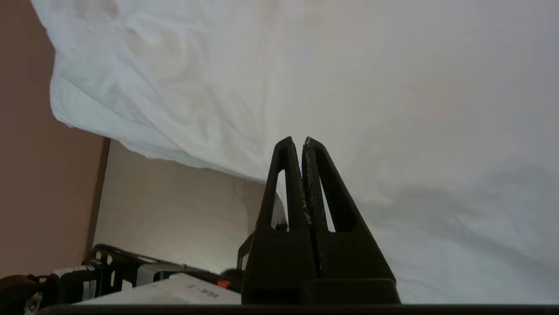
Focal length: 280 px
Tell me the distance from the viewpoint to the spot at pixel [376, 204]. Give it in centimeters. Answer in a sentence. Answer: From where the picture was taken, the spot at pixel [376, 204] is about 26 centimeters away.
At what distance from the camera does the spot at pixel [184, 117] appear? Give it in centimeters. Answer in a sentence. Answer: The range from the camera to the spot at pixel [184, 117] is 44 centimeters.
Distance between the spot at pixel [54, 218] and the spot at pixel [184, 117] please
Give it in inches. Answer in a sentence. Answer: Measured in 3D, the distance from the spot at pixel [54, 218] to the spot at pixel [184, 117] is 44 inches.
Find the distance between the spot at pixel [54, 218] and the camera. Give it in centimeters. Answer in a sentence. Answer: The z-distance from the camera to the spot at pixel [54, 218] is 116 centimeters.
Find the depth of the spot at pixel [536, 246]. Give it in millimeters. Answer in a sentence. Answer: The spot at pixel [536, 246] sits 194 millimeters from the camera.
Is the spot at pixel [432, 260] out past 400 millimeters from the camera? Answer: no
